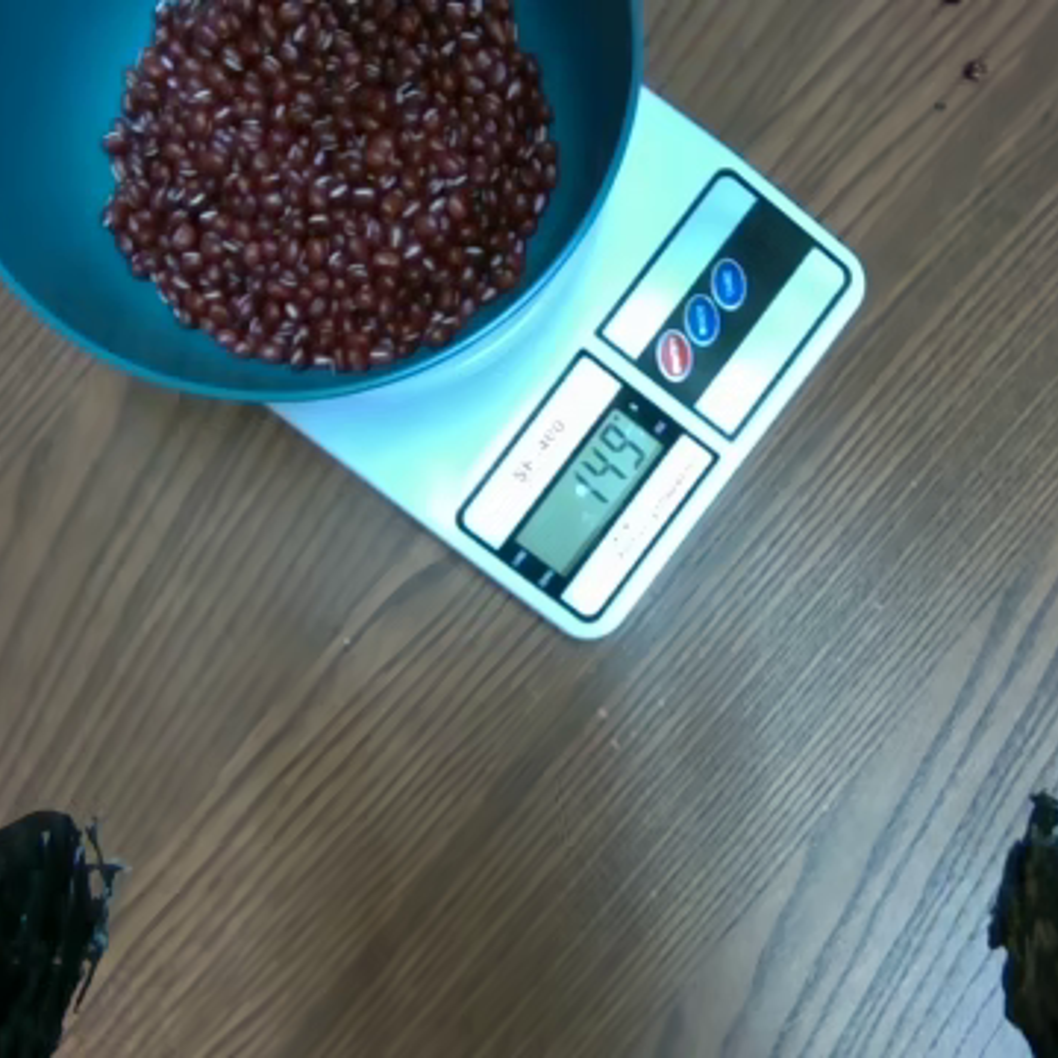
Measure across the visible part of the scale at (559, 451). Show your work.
Actual span ≈ 15.1 cm
Edge pixels: (436, 532), (727, 151)
Apparent span = √((727 - 436)² + (532 - 151)²) = 479 px
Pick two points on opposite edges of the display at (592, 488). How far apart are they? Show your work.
Actual span ≈ 5.3 cm
Edge pixels: (539, 560), (640, 426)
Apparent span = √((640 - 539)² + (560 - 426)²) = 168 px
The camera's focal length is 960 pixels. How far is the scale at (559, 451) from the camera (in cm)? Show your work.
Distance from the camera = focal length · actual span / apparent span = 960 · 15.1 / 479 = 30.3 cm
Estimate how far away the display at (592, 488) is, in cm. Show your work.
Distance from the camera = focal length · actual span / apparent span = 960 · 5.3 / 168 = 30.3 cm
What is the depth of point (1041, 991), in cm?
9.1
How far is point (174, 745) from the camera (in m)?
0.313
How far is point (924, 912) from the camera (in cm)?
31.4
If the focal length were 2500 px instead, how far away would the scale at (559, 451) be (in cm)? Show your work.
Distance from the camera = focal length · actual span / apparent span = 2500 · 15.1 / 479 = 78.8 cm
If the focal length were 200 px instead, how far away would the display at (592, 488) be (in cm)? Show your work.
Distance from the camera = focal length · actual span / apparent span = 200 · 5.3 / 168 = 6.3 cm
